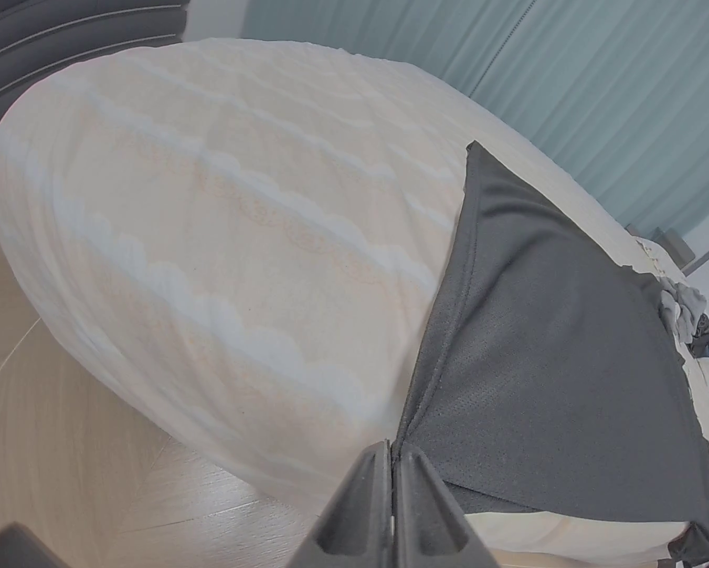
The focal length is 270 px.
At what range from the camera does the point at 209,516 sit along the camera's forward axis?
1.061 feet

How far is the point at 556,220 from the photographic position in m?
0.303

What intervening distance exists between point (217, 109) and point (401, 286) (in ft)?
0.668

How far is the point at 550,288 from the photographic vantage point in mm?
197

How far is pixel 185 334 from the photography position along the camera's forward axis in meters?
0.112

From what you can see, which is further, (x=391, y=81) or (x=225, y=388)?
(x=391, y=81)

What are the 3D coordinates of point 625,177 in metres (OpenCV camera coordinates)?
(1.557, -0.686, 1.080)

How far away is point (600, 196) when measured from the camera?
122.1 centimetres

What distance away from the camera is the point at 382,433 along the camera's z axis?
0.108 meters

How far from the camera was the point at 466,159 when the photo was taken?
1.074ft

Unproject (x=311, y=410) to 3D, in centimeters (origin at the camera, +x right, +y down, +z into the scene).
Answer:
(-2.0, 5.4, 11.0)

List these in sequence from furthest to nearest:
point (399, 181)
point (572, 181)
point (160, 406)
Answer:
point (572, 181)
point (399, 181)
point (160, 406)

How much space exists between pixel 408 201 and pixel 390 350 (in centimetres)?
12.5

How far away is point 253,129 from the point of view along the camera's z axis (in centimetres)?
18.8

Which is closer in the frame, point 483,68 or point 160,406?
point 160,406

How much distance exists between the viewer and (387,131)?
27.9 cm

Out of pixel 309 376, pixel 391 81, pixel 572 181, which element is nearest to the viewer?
pixel 309 376

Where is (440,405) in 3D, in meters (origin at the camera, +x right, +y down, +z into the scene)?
(0.039, 0.056, 0.114)

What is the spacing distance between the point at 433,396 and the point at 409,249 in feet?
0.286

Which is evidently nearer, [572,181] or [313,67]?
[313,67]

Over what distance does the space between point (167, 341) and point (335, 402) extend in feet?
0.275

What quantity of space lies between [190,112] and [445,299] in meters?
0.229

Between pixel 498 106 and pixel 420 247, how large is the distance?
62.93 inches
